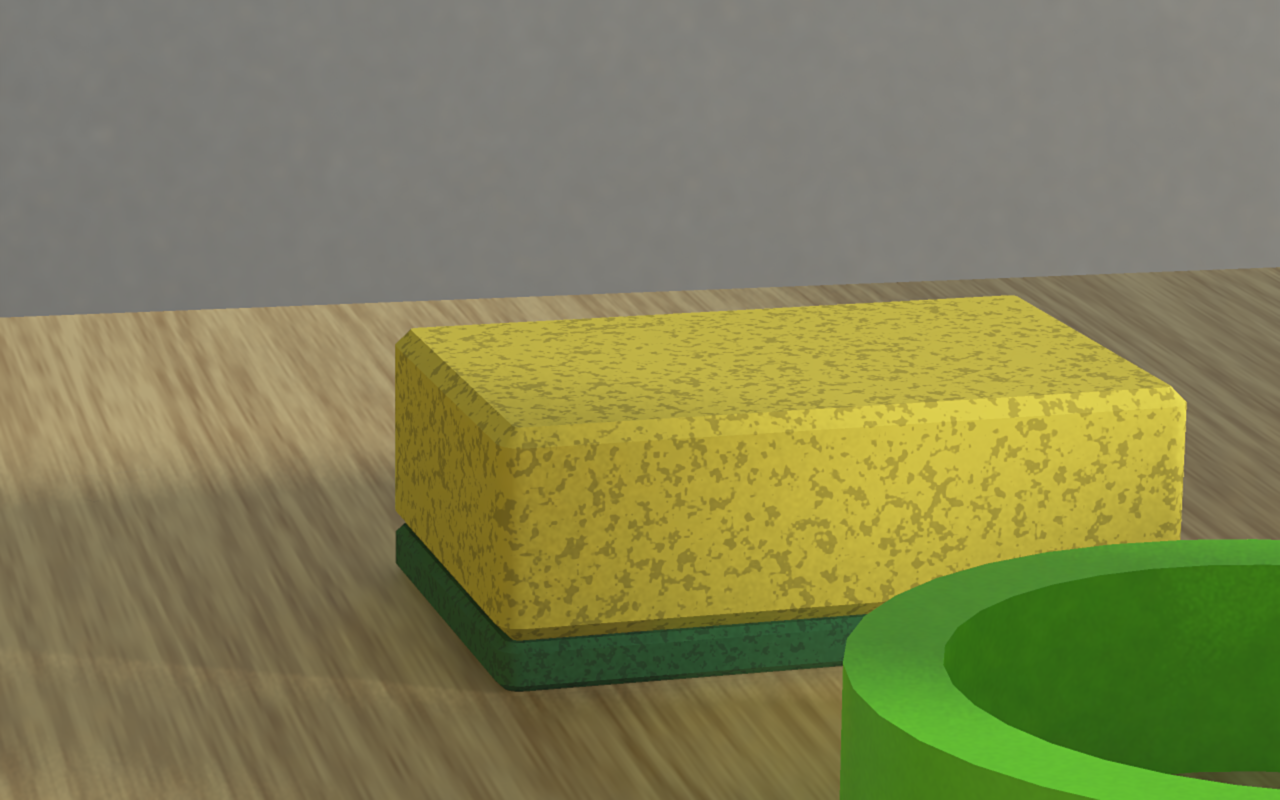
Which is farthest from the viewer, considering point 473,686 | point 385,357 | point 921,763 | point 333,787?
point 385,357

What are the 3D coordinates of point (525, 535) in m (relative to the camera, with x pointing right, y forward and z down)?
(-0.013, 0.490, 0.016)

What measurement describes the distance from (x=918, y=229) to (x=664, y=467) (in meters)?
2.86

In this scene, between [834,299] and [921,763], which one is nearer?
[921,763]

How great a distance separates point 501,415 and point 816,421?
37mm

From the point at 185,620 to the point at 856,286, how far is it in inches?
8.48

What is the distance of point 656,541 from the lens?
1.624 ft

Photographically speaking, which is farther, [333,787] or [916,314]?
[916,314]

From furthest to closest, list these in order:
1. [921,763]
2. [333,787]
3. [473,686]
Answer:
[473,686]
[333,787]
[921,763]

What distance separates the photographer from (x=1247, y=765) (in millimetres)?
471

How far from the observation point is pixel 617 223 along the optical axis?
342.1cm

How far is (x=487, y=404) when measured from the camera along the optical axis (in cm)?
50.0

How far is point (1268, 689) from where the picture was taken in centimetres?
46.9

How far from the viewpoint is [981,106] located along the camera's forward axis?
3.31 m

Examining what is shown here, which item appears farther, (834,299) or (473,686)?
(834,299)

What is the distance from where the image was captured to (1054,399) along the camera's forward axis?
50.7 centimetres

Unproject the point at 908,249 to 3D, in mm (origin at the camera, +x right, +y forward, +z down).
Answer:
(213, 3351, -119)

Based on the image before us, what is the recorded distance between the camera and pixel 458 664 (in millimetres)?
506

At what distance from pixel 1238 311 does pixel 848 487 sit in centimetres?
21.0

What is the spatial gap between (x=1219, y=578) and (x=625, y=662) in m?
0.07

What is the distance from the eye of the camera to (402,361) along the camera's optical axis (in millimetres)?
533

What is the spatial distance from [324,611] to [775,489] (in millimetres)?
64

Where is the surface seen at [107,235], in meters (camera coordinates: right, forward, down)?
(-0.449, 3.563, -0.139)
